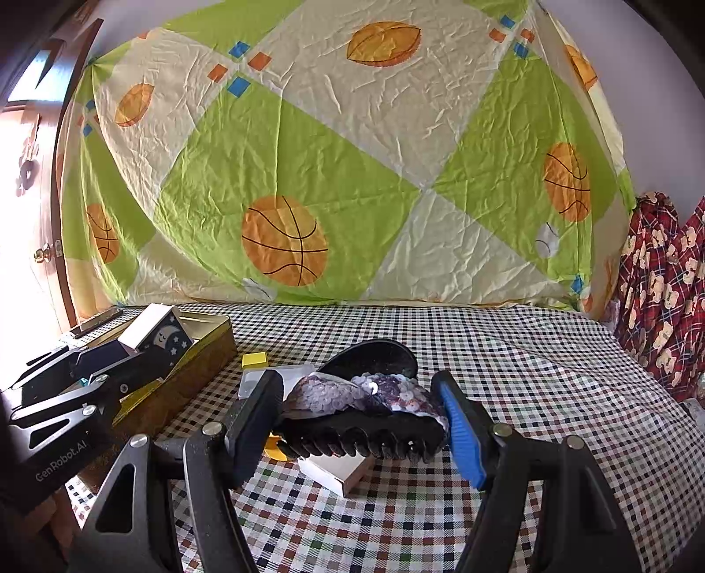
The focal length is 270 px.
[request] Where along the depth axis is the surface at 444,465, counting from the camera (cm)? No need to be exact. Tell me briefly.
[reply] Along the camera's viewing axis, the surface at 444,465 is 18 centimetres out.
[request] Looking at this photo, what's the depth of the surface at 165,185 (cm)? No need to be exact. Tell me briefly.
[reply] The camera is separated from the surface at 165,185 by 40 centimetres.
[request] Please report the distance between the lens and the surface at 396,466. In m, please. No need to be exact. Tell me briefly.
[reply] The depth of the surface at 396,466 is 0.18 metres.
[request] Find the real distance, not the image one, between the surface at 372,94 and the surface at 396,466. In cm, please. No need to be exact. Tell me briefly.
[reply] Measured in 3D, the distance from the surface at 372,94 to the surface at 396,466 is 50 centimetres.
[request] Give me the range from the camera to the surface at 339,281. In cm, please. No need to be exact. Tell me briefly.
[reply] Looking through the camera, the surface at 339,281 is about 46 centimetres away.
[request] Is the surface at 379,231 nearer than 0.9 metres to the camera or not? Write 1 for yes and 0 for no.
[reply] 1
